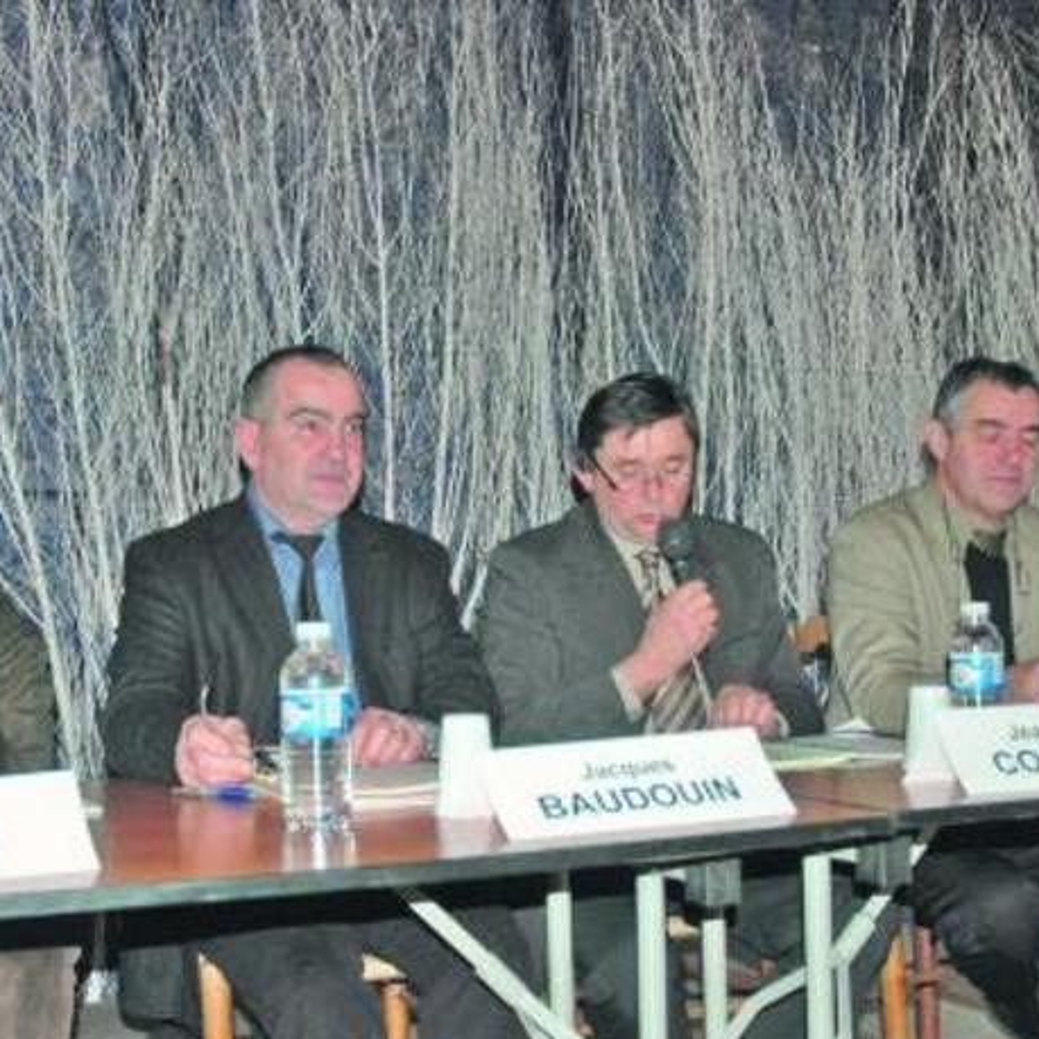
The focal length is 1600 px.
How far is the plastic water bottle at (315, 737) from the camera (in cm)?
190.2
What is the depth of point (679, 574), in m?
2.736
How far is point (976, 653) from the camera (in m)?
2.441
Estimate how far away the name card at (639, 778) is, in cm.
180.8
